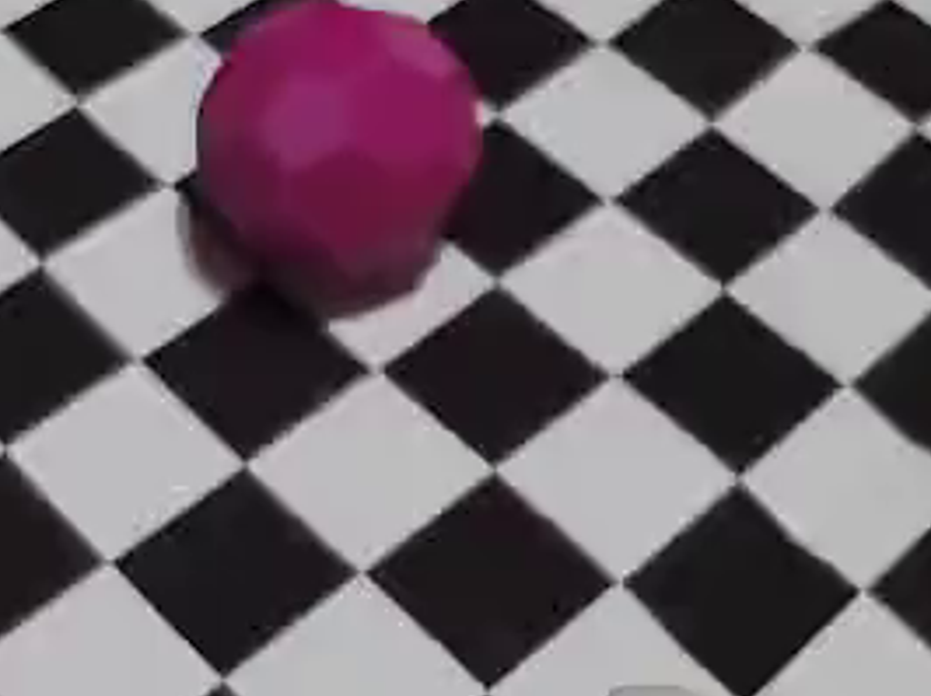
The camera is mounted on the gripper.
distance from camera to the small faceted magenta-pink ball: 213 millimetres
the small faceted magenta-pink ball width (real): 31 millimetres
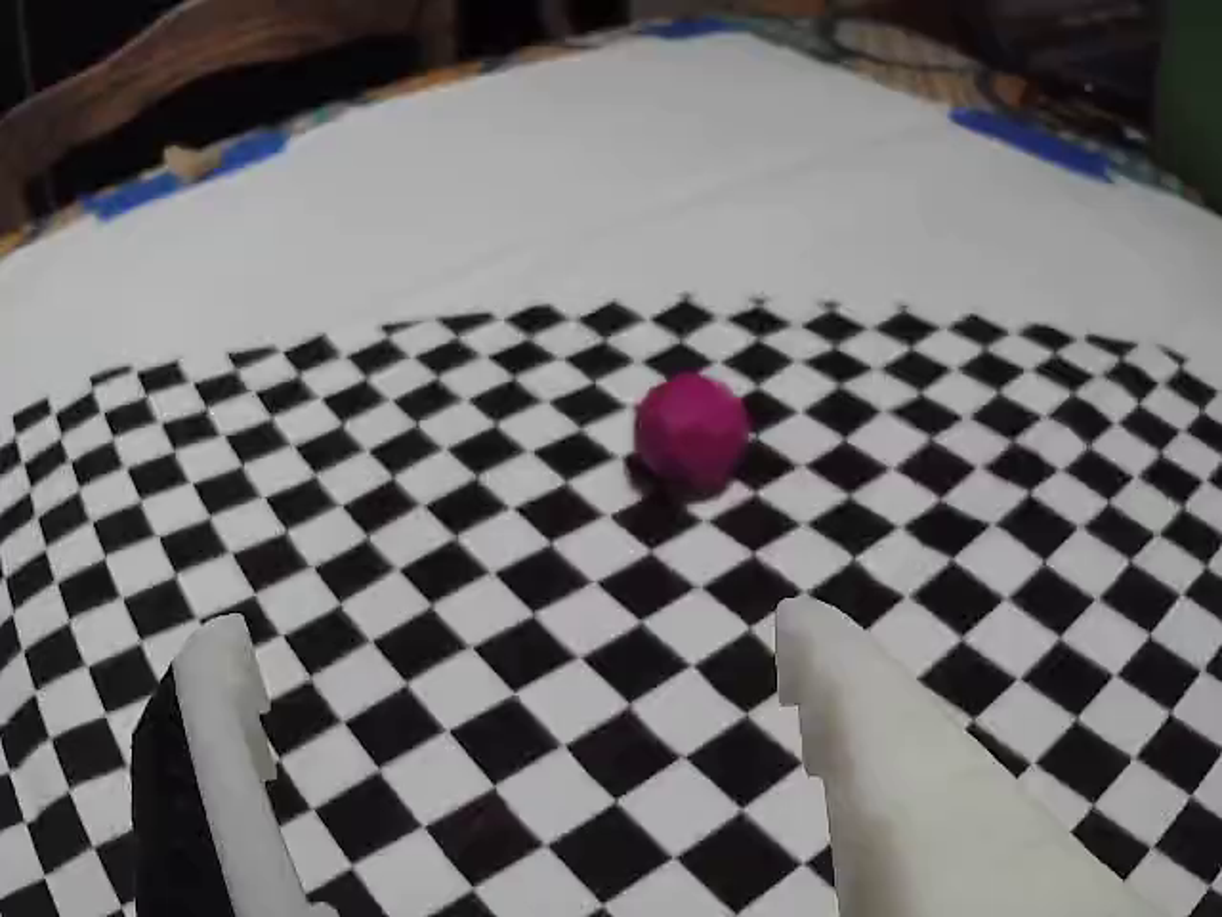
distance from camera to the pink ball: 296 millimetres
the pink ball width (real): 32 millimetres
